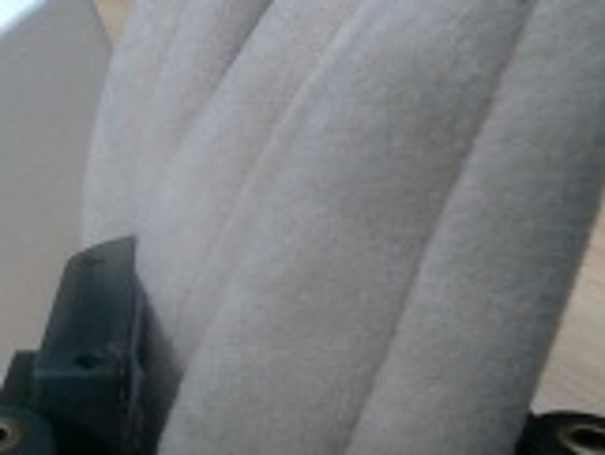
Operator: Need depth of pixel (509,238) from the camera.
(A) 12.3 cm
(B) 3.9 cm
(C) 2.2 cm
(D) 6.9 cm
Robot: (D)
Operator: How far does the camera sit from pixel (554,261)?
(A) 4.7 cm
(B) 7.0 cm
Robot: (B)
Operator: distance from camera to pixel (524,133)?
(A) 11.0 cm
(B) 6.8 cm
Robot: (B)
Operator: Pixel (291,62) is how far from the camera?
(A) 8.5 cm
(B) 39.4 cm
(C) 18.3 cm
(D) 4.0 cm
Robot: (A)
